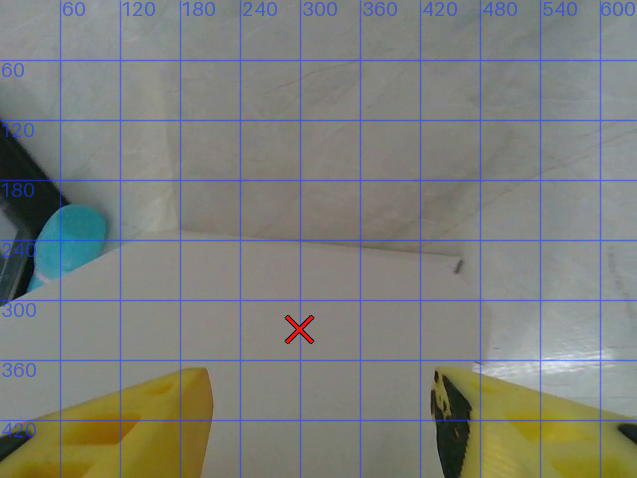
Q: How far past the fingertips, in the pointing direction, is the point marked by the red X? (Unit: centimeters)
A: 5.6 cm
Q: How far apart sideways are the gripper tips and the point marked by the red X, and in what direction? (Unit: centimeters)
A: left by 0.8 cm
